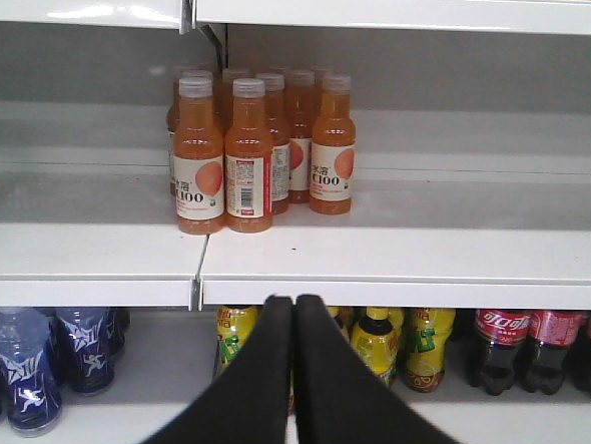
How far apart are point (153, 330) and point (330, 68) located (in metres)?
0.574

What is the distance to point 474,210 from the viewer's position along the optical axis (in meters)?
0.767

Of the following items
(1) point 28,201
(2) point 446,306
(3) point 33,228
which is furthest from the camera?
(1) point 28,201

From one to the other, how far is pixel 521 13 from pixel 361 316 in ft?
1.394

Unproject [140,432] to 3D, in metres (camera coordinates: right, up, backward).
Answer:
(-0.225, -0.306, -0.735)

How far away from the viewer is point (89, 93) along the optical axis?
31.57 inches

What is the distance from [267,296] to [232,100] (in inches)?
9.94

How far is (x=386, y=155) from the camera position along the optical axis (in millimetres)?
872

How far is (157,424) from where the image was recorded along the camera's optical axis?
0.748 meters

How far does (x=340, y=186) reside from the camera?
28.24 inches

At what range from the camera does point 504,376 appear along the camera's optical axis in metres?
0.809

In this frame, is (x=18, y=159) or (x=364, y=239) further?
(x=18, y=159)

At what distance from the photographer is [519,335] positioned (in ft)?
2.545

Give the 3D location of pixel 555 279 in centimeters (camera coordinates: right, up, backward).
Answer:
(30.4, -6.7, -58.9)

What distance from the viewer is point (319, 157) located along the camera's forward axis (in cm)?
70.5

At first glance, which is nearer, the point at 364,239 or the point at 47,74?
the point at 364,239

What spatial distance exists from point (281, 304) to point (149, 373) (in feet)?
2.644

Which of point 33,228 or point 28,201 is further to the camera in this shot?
point 28,201

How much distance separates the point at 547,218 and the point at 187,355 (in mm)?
631

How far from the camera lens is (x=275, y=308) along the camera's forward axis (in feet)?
0.355

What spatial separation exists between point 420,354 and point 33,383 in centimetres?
56.6

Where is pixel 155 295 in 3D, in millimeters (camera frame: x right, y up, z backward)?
(-157, -82, -560)

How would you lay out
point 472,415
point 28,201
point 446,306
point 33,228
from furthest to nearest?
point 472,415 → point 28,201 → point 33,228 → point 446,306
